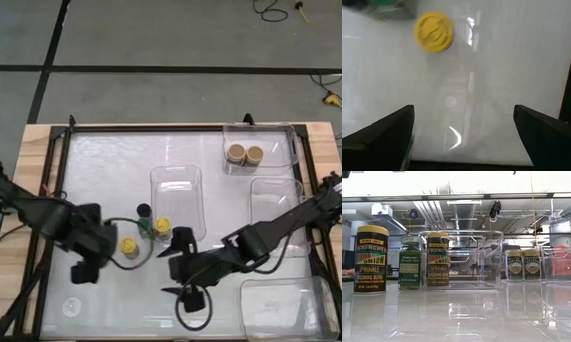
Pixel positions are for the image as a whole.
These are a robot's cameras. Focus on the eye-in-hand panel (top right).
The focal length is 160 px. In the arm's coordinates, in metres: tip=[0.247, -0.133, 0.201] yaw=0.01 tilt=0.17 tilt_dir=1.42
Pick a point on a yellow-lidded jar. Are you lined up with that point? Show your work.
Yellow-lidded jar: pixel (434, 31)
Going straight down, the gripper lands at: (453, 74)
Error right in the image ≈ -0.025 m
Error up in the image ≈ 0.064 m
Image right, in the arm's axes = (cos(yaw), sin(yaw)) = (cos(0.01), sin(0.01)) = (1.000, 0.010)
Image up, in the arm's axes = (-sin(yaw), cos(yaw)) = (-0.010, 1.000)
Move = error right × image right + error up × image up = -0.025 × (1.000, 0.010) + 0.064 × (-0.010, 1.000) = (-0.026, 0.064) m
Target = tip + move = (0.247, -0.133) + (-0.026, 0.064) = (0.221, -0.069) m
Length of the move = √((-0.026)² + 0.064²) = 0.069 m
Lined up (within 0.02 m)? 0.069 ≥ 0.02, so no
